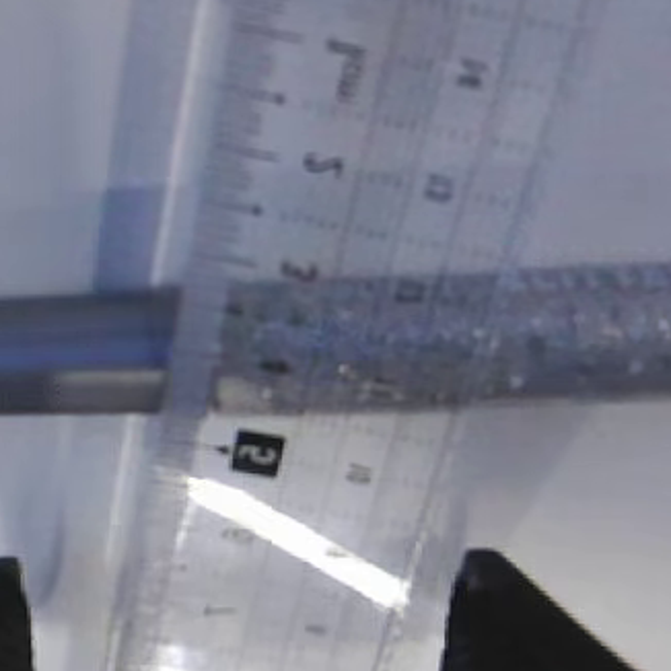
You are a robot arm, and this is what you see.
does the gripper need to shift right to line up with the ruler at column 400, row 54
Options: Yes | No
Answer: Yes
